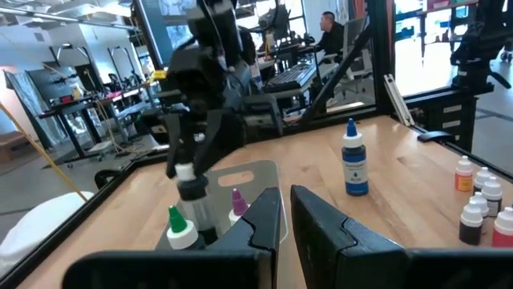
### Should a person facing the camera turn left to look at the white cap at <470, 219>?
[A] yes
[B] no
[A] yes

### If the white cap at <470, 219> stays put and the purple-tipped bottle at <239, 204> is nudged so they touch, which way is the purple-tipped bottle at <239, 204> nudged, left or right, as the camera sees it?
[A] right
[B] left
[A] right

